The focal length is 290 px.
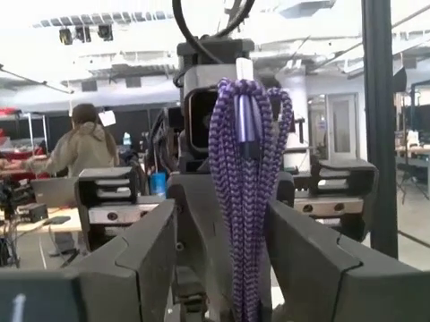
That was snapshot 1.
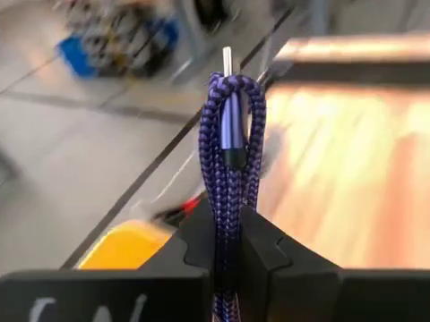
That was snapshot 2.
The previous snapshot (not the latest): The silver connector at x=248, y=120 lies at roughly 0.3 ft from the camera.
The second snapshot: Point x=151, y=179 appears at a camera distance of 6.0 ft.
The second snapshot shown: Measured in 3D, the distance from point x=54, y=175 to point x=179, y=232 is 7.8 ft.
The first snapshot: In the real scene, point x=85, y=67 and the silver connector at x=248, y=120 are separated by 17.1 ft, point to point.
